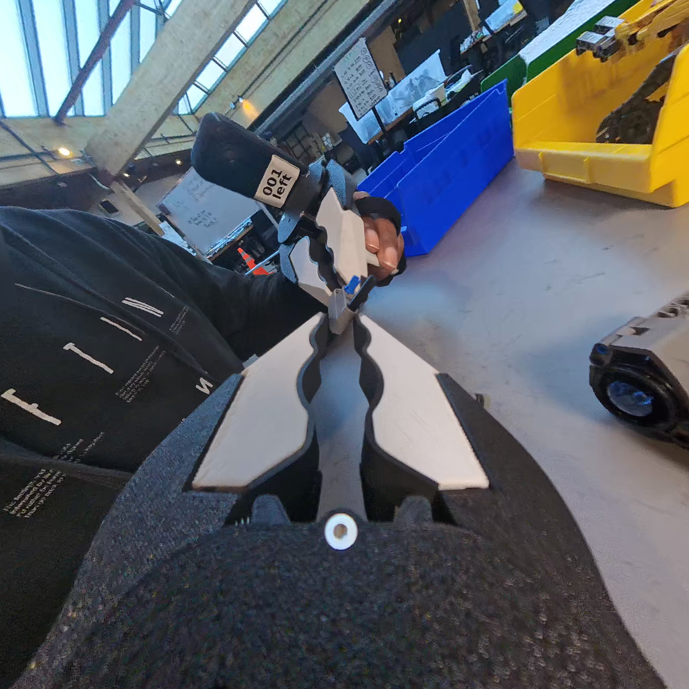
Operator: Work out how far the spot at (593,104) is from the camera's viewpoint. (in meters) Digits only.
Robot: 0.321
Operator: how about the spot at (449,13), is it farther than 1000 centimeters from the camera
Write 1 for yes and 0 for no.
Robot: 0
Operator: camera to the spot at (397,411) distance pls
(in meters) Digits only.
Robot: 0.081
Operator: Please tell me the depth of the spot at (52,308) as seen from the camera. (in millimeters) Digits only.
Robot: 217
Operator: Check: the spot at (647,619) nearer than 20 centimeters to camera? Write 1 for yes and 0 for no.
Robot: 1
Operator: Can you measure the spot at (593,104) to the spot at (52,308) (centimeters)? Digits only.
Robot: 56.0
